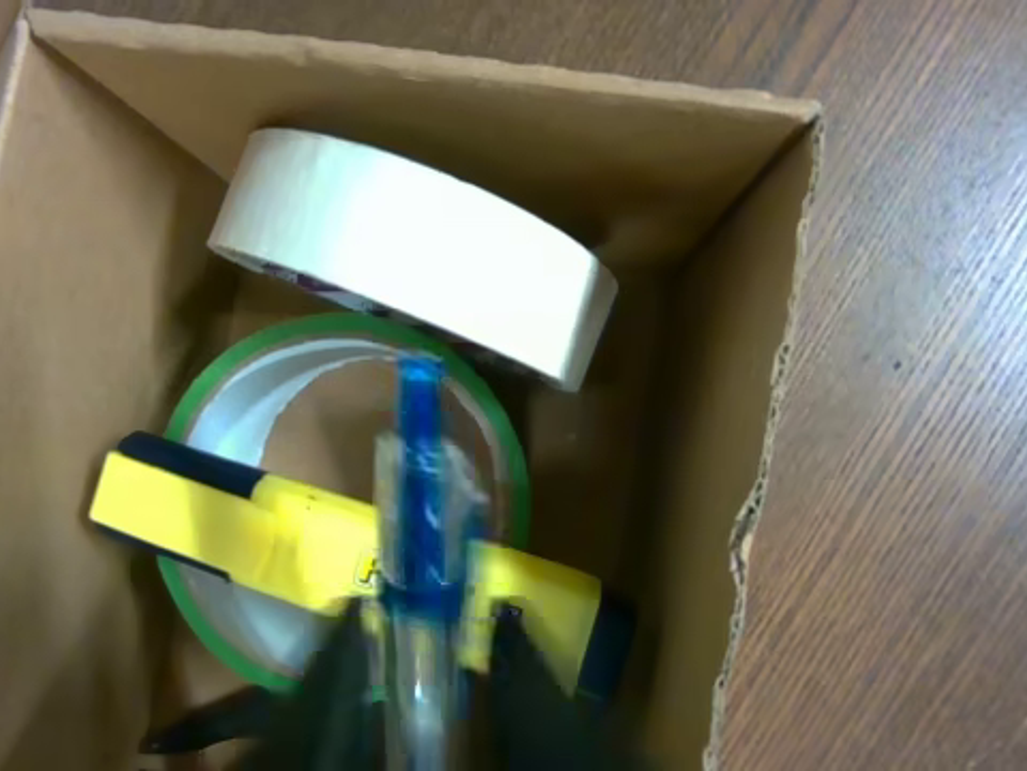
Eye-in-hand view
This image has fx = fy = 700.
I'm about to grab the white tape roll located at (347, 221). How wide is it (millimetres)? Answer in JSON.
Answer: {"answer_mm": 25}
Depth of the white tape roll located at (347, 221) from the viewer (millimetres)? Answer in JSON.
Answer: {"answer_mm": 125}
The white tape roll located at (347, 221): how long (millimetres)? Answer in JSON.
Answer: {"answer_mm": 81}
